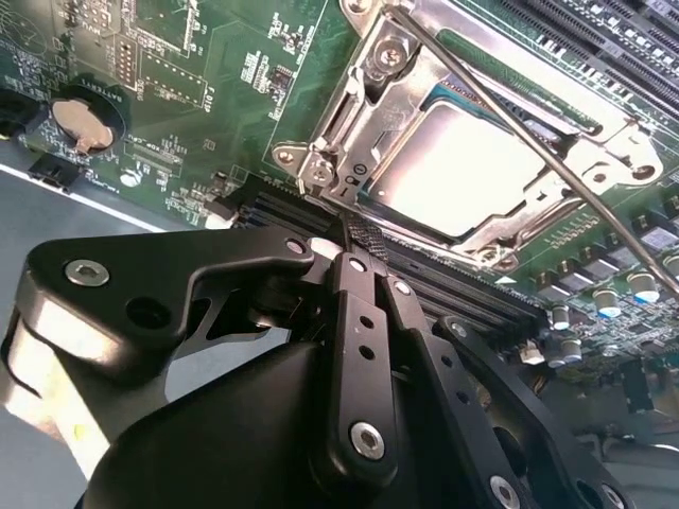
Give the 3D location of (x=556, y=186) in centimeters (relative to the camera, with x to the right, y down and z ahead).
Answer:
(6.4, -2.0, 12.3)

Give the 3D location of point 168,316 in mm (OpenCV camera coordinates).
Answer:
(-29, 11, 72)

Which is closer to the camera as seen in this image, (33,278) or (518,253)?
(33,278)

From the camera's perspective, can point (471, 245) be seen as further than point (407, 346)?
Yes

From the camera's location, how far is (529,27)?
0.314ft

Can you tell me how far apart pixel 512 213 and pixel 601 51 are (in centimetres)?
5.1

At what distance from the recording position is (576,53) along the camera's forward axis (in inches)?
3.87

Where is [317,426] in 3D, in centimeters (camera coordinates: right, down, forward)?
(-0.3, 2.7, 6.6)

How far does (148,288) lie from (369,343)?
0.144ft

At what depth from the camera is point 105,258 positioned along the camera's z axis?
75mm

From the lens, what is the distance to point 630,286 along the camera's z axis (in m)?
0.156

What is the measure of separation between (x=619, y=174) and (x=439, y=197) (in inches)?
1.97

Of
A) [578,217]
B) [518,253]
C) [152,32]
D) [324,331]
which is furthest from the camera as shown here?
[518,253]

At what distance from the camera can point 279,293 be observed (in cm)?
11.0

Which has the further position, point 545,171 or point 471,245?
point 471,245

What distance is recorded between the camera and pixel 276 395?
0.071 metres

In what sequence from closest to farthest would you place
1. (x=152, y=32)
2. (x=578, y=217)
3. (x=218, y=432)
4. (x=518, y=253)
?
1. (x=218, y=432)
2. (x=152, y=32)
3. (x=578, y=217)
4. (x=518, y=253)

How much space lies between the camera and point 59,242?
0.072 meters

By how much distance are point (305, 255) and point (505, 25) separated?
74mm

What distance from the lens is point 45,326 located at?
0.213 feet

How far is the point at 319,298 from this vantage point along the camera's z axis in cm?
11.3

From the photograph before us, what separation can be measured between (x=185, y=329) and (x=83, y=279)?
0.060ft

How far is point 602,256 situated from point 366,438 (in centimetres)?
12.1
